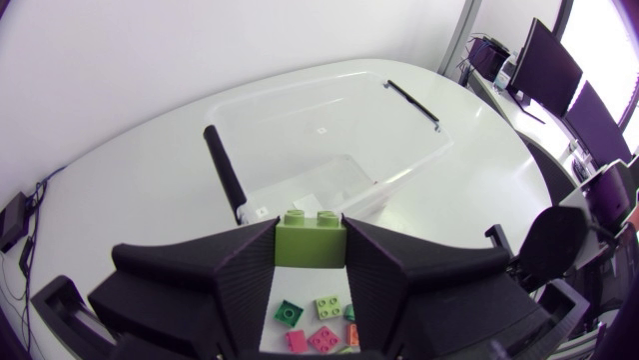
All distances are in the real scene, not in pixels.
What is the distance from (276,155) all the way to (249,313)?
0.375 m

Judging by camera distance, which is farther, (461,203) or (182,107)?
(182,107)

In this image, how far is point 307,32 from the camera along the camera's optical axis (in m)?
0.603

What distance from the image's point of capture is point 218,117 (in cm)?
25.5

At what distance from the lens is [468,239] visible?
14.13 inches

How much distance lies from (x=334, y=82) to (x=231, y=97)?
33.9cm

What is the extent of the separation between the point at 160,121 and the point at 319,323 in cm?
55.1

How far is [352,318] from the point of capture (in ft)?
0.807

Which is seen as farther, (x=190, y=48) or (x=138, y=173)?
(x=190, y=48)

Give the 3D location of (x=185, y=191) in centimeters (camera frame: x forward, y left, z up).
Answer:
(36.5, 22.7, -5.1)

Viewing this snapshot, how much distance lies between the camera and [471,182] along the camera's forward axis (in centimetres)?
46.1

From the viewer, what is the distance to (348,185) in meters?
0.415

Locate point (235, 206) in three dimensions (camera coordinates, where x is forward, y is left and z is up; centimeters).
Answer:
(17.3, 6.0, -3.5)

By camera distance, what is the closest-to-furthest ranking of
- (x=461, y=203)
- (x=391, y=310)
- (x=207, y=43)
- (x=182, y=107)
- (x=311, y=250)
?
(x=391, y=310)
(x=311, y=250)
(x=461, y=203)
(x=207, y=43)
(x=182, y=107)

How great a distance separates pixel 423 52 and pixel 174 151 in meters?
1.296

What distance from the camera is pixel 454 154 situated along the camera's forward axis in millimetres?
516

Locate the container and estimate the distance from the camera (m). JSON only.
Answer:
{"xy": [419, 141], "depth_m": 0.324}

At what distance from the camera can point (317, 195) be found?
39.4cm

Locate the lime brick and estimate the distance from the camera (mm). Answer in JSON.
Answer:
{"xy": [311, 240], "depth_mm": 97}
